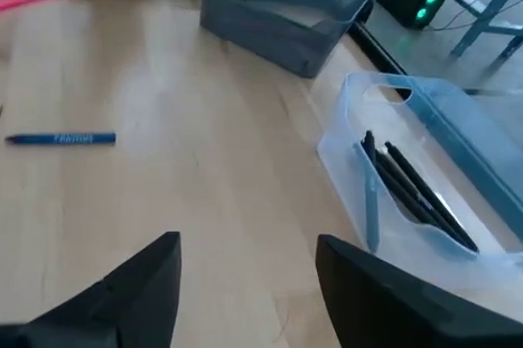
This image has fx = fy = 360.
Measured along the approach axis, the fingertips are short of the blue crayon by 20.6 cm.
